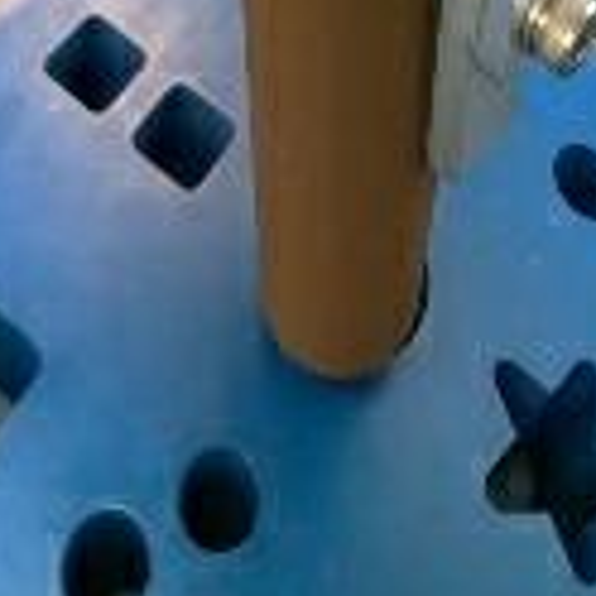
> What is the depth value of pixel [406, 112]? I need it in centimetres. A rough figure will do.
13 centimetres
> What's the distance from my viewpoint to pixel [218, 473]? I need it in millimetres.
188 millimetres
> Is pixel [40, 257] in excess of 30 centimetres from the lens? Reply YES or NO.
NO
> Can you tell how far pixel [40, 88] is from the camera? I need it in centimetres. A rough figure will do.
21 centimetres
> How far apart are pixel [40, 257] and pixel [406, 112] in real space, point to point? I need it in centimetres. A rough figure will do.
11 centimetres
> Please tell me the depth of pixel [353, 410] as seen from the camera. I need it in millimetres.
190 millimetres
